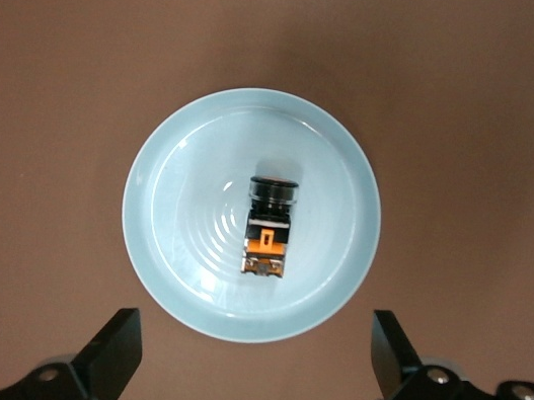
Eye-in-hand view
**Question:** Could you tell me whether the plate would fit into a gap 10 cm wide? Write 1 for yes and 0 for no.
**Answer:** 0

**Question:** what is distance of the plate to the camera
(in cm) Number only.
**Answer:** 30

